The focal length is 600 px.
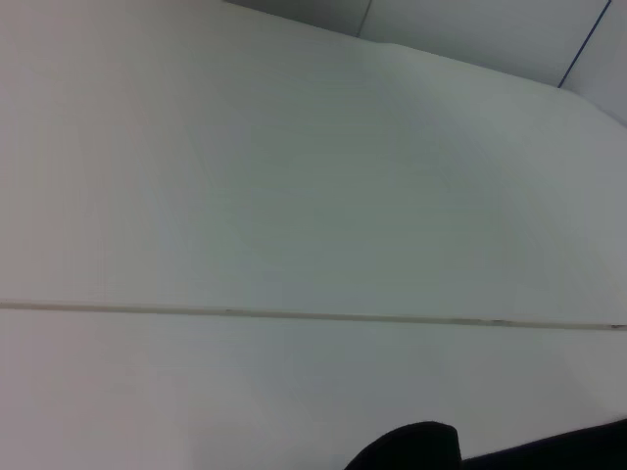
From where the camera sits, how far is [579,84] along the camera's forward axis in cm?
100.1

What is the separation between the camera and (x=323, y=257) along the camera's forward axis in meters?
0.368

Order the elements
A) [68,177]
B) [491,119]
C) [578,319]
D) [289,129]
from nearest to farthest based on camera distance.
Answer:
1. [68,177]
2. [578,319]
3. [289,129]
4. [491,119]

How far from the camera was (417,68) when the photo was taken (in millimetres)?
794

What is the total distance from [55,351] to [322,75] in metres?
0.468

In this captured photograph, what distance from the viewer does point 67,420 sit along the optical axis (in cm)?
22.4

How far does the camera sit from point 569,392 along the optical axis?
0.343m

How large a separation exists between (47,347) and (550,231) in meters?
0.417

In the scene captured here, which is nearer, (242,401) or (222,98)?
(242,401)

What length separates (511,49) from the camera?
3.079 ft

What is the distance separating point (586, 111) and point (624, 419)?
70.0cm

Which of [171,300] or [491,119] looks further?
[491,119]

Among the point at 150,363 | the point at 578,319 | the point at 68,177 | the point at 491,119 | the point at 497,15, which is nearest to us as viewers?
the point at 150,363

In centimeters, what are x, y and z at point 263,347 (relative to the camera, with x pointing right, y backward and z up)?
(-2.1, -28.8, -5.3)

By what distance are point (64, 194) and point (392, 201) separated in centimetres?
23.8

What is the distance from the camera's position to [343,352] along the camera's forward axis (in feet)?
1.002

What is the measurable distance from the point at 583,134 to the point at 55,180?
705mm

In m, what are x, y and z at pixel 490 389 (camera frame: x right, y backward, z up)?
(0.098, -0.322, -0.081)

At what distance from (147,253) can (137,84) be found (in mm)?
210

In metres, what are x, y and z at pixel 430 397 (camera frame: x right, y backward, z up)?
(0.062, -0.300, -0.080)

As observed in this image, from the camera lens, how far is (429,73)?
31.21 inches

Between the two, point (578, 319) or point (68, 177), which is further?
point (578, 319)

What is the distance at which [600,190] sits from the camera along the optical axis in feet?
2.135
